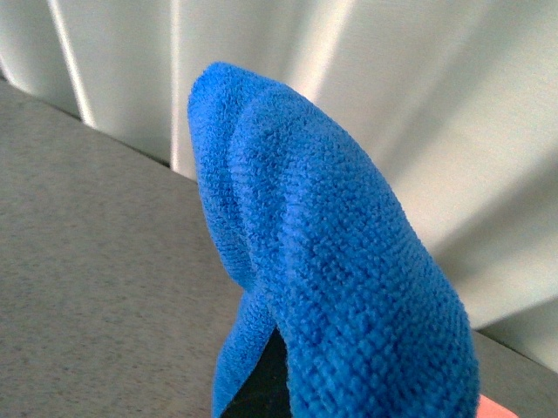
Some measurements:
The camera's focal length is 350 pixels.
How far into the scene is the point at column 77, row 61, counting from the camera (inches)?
About 17.5 in
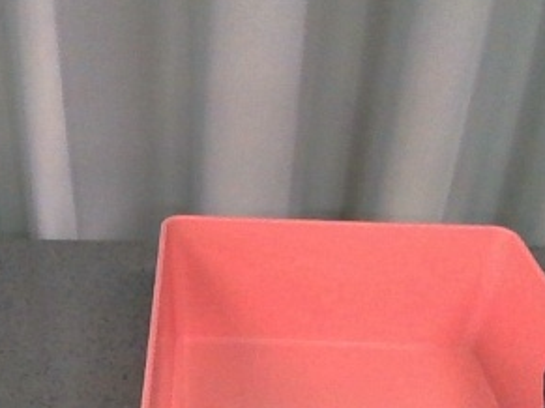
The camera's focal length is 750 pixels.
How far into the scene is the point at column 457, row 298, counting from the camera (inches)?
About 22.0 in
